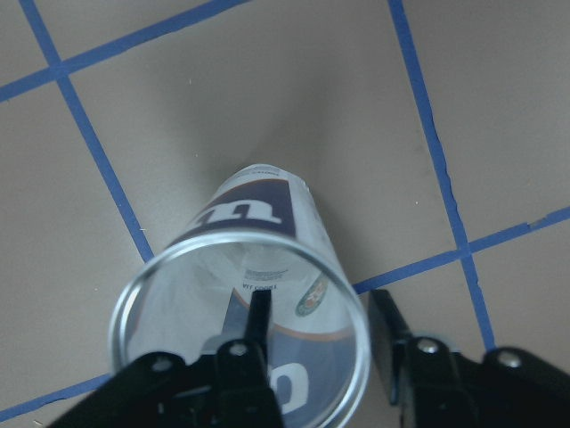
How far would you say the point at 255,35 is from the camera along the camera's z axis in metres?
0.290

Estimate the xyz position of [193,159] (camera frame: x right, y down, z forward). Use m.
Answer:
(-0.073, -0.039, 0.309)

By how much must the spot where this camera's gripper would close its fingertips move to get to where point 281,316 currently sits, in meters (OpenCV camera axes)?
(-0.017, 0.014, 0.055)

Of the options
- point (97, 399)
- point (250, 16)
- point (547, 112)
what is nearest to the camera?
point (97, 399)

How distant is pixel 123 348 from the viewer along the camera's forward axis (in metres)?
0.152

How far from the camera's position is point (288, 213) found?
174 mm

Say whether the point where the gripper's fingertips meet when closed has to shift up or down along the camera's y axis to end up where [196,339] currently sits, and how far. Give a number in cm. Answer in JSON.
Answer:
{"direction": "down", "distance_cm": 2.0}

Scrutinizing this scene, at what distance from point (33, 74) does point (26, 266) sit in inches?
5.70

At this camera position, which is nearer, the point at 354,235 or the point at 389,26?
the point at 389,26

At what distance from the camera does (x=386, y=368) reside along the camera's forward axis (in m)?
0.135

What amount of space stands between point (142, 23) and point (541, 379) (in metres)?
0.301

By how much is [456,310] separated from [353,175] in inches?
5.68

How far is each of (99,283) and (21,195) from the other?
87 millimetres

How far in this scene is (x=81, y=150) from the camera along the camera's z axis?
30.5 cm

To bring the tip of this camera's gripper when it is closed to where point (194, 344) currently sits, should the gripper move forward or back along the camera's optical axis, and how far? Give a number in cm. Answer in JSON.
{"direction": "forward", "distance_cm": 3.0}

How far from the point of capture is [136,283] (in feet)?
0.494

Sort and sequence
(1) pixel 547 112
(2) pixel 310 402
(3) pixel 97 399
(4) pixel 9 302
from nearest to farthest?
1. (3) pixel 97 399
2. (2) pixel 310 402
3. (1) pixel 547 112
4. (4) pixel 9 302

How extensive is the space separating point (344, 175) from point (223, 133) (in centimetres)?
9.5

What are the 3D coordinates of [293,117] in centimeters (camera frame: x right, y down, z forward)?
(0.1, -6.9, 30.4)

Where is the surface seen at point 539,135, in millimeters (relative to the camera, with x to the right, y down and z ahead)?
(186, -58, 313)

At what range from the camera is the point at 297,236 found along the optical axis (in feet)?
0.486

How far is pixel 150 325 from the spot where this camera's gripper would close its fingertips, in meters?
0.071

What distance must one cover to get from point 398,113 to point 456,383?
9.55 inches

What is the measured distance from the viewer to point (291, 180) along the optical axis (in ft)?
0.907

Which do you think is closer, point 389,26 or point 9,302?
point 389,26

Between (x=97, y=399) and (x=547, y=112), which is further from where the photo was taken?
(x=547, y=112)

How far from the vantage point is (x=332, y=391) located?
6.25 inches
